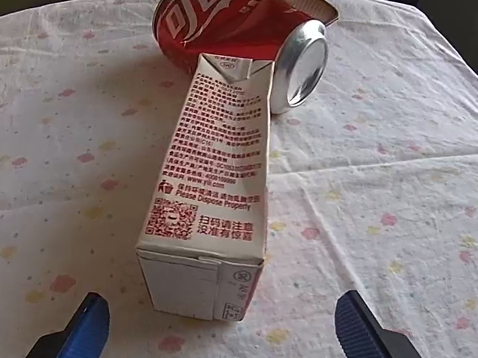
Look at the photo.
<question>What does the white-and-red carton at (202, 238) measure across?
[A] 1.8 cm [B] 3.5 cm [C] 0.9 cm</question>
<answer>[B]</answer>
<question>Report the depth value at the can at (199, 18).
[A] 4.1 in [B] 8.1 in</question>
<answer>[B]</answer>
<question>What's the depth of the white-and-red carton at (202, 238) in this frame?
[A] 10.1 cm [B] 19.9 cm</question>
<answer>[A]</answer>
